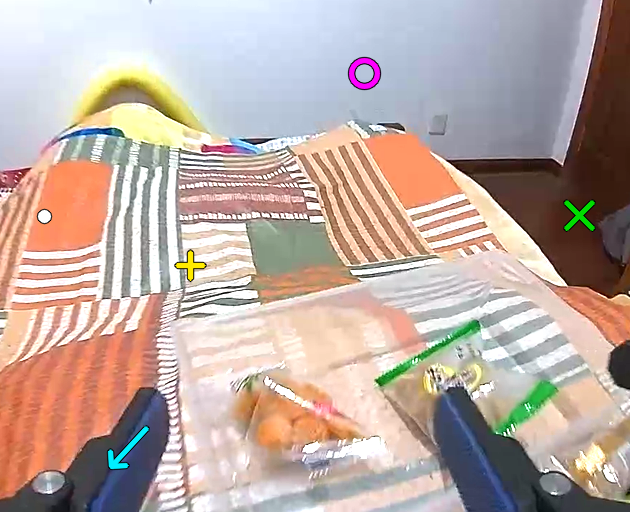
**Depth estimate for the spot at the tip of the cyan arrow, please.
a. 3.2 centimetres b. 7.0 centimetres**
b

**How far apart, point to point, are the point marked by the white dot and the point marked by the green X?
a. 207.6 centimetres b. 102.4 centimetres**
a

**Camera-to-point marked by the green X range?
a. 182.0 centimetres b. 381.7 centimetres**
a

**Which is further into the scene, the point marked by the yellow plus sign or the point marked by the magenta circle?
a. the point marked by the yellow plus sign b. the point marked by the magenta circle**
b

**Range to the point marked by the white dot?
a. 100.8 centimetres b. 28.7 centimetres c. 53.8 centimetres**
c

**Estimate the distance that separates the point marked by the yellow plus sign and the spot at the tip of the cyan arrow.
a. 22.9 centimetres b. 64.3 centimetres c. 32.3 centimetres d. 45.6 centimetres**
d

